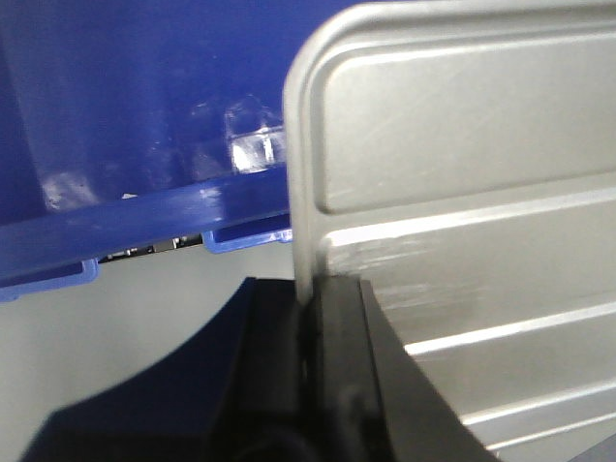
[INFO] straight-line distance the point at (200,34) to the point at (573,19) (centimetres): 24.3
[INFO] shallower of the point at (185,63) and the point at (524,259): point at (524,259)
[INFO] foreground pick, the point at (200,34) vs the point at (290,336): point at (290,336)
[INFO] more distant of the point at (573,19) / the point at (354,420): point at (573,19)
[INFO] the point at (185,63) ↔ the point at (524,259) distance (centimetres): 24.4
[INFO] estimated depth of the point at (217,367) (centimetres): 7.4
